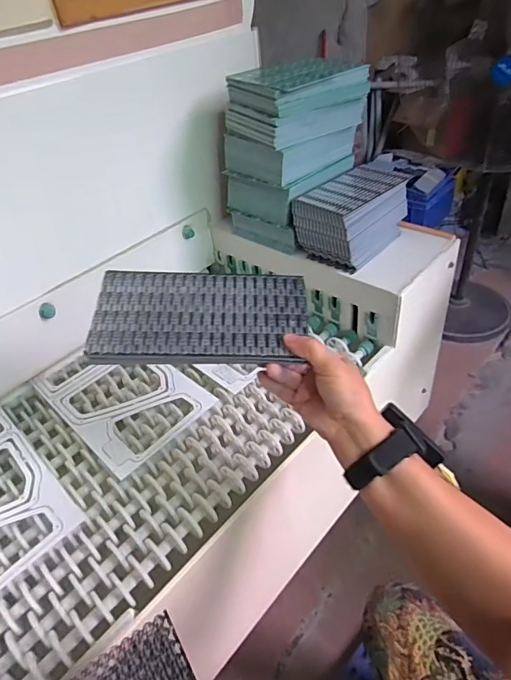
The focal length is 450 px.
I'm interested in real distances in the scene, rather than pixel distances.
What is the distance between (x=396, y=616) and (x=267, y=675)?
0.729 m

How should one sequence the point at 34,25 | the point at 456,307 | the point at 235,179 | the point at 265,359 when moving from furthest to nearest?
1. the point at 456,307
2. the point at 235,179
3. the point at 34,25
4. the point at 265,359

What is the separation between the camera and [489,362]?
1.891m

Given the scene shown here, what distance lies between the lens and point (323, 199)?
0.680 m

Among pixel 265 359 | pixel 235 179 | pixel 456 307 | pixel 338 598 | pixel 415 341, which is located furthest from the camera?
pixel 456 307

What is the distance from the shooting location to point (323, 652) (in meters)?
1.264

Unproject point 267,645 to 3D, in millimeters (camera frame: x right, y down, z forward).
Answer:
(30, 820, 1259)

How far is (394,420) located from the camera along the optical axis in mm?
443

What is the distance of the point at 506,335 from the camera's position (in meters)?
2.141

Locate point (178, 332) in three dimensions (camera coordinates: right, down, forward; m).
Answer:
(-0.077, -0.008, 0.447)

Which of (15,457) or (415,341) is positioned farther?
(415,341)

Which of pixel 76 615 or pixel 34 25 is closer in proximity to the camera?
pixel 76 615

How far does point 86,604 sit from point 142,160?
60.8 cm

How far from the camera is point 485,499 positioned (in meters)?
1.654

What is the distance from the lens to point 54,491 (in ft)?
1.881

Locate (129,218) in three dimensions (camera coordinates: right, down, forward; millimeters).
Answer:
(-211, -206, 741)

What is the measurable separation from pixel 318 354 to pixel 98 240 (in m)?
0.471

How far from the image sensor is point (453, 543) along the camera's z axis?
0.378 m

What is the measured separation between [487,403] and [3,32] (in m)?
1.878

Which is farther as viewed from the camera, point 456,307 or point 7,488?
point 456,307

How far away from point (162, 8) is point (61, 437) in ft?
2.141

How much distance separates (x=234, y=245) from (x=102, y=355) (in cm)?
49.3

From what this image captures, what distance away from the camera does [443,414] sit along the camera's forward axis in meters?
1.769
